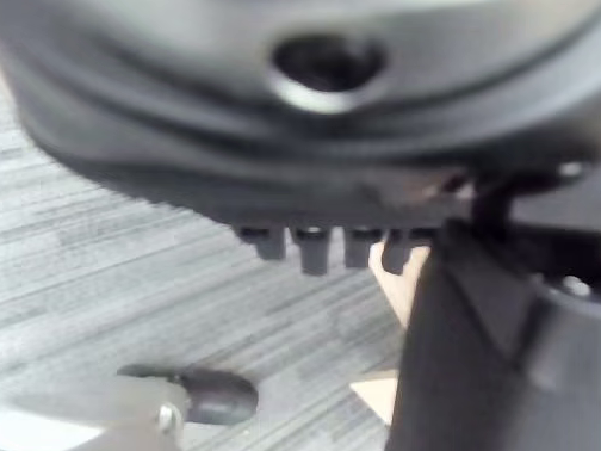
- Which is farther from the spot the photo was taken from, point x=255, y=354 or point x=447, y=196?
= point x=255, y=354
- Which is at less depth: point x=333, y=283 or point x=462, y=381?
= point x=462, y=381
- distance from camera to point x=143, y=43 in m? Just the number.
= 0.047
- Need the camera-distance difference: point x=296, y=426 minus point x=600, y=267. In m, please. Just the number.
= 0.456
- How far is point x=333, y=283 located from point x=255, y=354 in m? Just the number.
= 0.175
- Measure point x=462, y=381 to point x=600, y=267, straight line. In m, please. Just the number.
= 0.025
